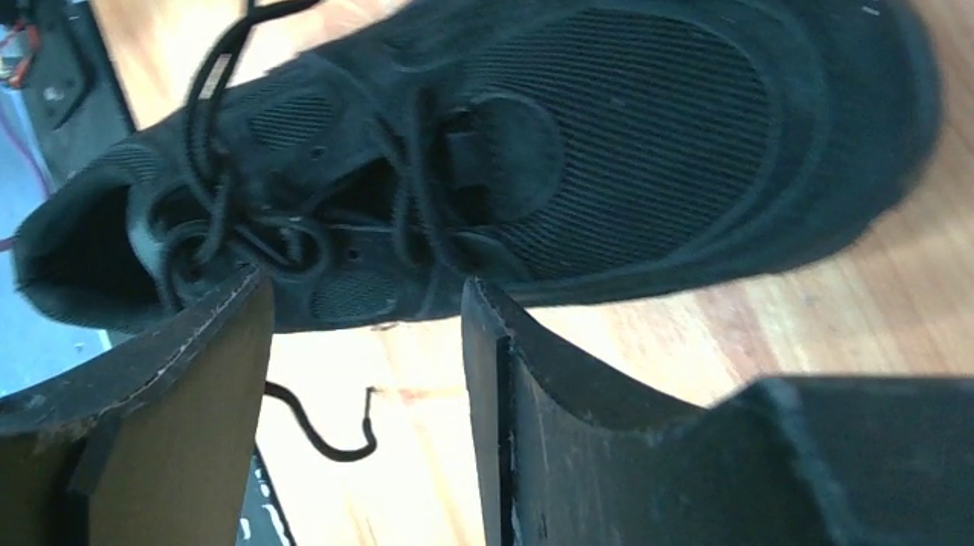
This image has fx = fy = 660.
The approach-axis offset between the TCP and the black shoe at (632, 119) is 1.4 cm.
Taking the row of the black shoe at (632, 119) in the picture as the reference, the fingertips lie below it.
